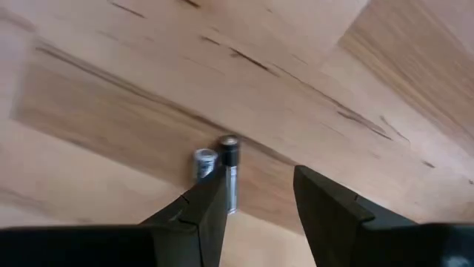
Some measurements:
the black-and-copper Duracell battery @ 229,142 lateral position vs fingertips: 1.6 centimetres left
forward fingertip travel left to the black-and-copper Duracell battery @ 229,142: 1.5 centimetres
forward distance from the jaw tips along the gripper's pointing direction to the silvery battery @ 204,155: 1.3 centimetres
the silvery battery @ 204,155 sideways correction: 2.9 centimetres left
